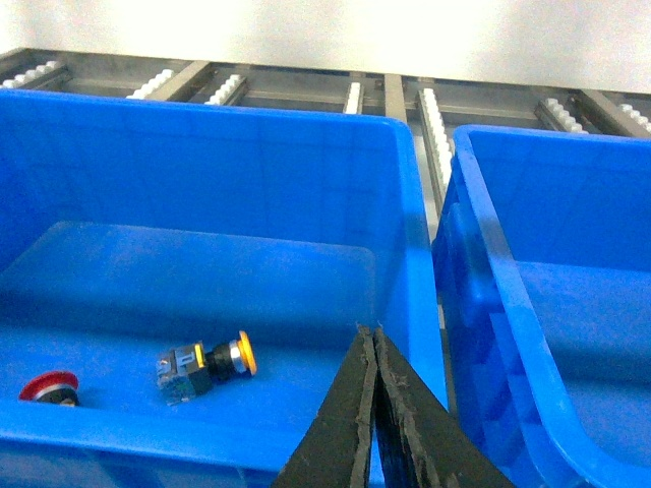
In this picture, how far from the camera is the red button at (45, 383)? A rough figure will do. 31 cm
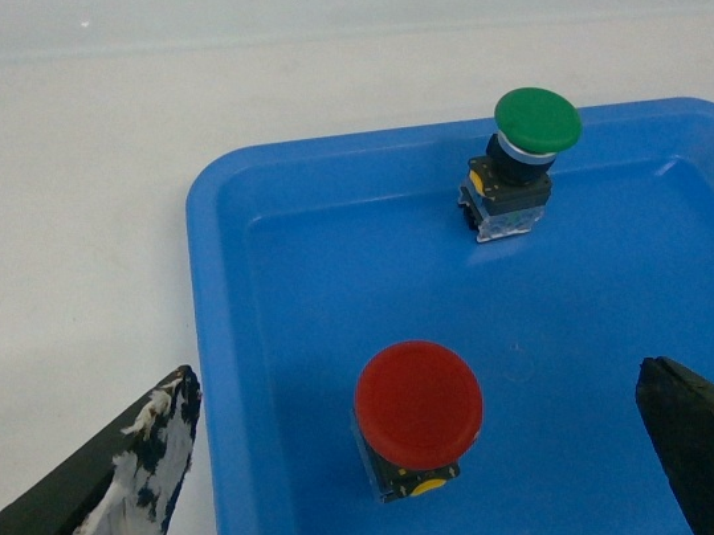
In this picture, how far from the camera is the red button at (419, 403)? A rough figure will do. 16 cm
